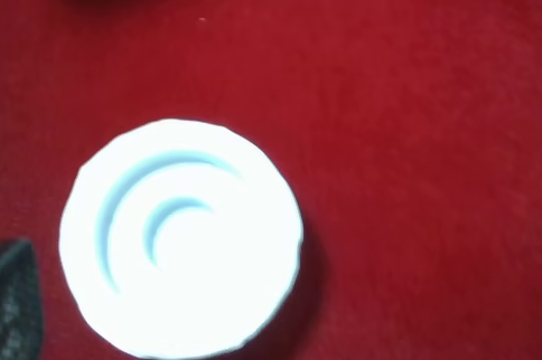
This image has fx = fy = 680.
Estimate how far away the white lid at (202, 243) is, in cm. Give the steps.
True span ≈ 10.3 cm
Endpoints: (60, 227), (298, 254)
Span in pixels = sqrt((298 - 60)^2 + (254 - 227)^2) = 240 px
Distance = focal length * true span / span in pixels = 680 * 10.3 / 240 = 29.2 cm
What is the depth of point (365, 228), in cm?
34.0
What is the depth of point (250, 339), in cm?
31.9
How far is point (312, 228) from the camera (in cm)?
33.8
